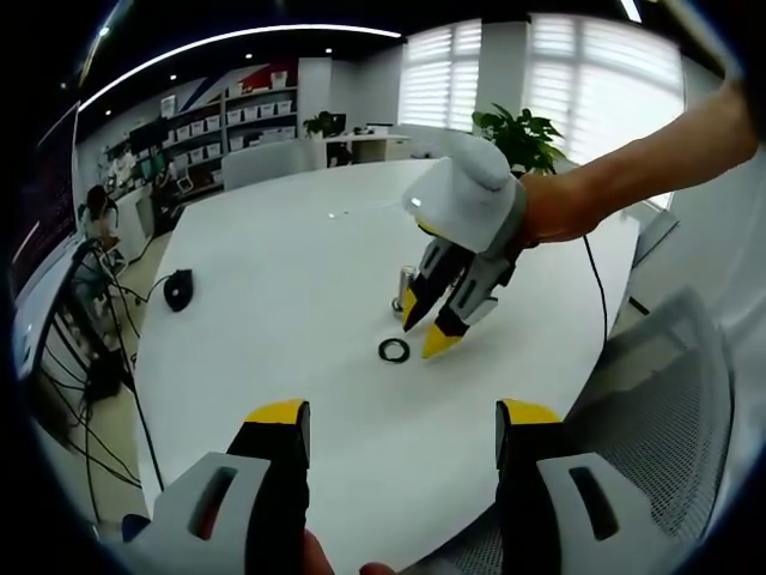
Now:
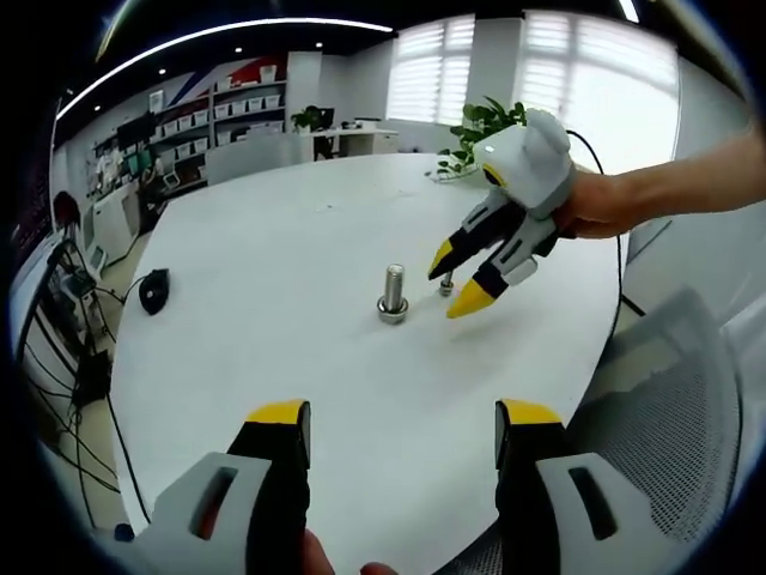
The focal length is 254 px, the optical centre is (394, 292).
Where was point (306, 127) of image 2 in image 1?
[319, 133]
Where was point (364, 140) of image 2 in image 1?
[376, 146]
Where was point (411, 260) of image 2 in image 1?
hidden
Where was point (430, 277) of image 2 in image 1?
moved
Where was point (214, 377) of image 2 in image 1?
[235, 370]
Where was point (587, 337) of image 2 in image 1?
[584, 339]
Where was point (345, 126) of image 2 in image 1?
[357, 132]
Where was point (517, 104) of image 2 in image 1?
[524, 111]
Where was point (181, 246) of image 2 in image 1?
[200, 249]
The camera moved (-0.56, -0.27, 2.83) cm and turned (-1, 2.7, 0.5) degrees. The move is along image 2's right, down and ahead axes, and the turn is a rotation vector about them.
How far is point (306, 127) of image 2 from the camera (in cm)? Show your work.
Same point in image 1: (319, 133)
Lens distortion: too large to triangulate
Estimated depth ~ 237.5 cm
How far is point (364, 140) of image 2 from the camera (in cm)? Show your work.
Same point in image 1: (376, 146)
Lens distortion: too large to triangulate
Estimated depth ~ 263.7 cm
